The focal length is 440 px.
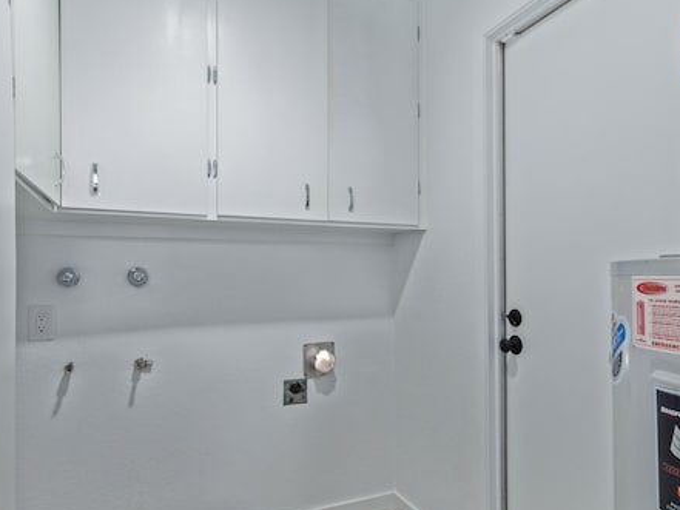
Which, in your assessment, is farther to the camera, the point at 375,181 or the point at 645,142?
the point at 375,181

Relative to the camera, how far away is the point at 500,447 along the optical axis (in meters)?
1.60

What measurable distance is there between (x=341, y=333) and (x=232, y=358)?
540 millimetres

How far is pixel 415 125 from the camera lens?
6.74 feet

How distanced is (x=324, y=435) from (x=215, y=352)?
27.0 inches

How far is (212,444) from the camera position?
1.97 m

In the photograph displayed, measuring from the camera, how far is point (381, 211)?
198 cm

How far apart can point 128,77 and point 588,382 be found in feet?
6.09

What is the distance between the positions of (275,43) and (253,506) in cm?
203

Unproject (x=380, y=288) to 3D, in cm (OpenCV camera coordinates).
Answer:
(22, 18, 230)

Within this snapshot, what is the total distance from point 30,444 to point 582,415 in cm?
198

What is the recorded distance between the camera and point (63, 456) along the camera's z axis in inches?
69.5

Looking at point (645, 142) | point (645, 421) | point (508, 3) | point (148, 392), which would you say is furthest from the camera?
point (148, 392)

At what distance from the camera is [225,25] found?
176 centimetres

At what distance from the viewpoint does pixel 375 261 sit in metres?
2.29

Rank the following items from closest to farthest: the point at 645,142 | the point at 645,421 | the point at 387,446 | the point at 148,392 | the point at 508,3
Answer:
the point at 645,421
the point at 645,142
the point at 508,3
the point at 148,392
the point at 387,446

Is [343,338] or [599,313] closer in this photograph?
[599,313]

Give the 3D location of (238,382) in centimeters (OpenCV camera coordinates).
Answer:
(-46, 59, 203)

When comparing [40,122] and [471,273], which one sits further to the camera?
[471,273]

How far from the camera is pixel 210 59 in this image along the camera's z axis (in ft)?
5.72

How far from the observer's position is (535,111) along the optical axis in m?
1.50

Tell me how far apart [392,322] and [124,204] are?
1367mm

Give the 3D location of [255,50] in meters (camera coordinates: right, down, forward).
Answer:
(-0.33, -0.82, 1.80)
